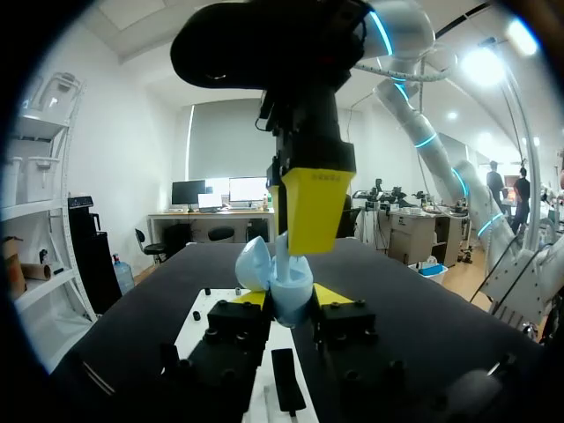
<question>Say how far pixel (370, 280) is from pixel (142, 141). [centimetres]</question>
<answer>They're about 265 cm apart.</answer>
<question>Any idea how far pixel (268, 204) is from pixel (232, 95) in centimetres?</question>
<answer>Just about 179 cm.</answer>
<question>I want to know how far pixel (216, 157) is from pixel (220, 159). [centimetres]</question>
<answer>Close to 9 cm.</answer>
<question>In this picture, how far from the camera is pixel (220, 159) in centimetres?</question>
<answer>Depth: 253 cm.</answer>
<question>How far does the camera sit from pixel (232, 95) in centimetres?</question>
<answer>Depth: 231 cm.</answer>
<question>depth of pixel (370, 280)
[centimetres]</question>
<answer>I'd say 36 cm.</answer>
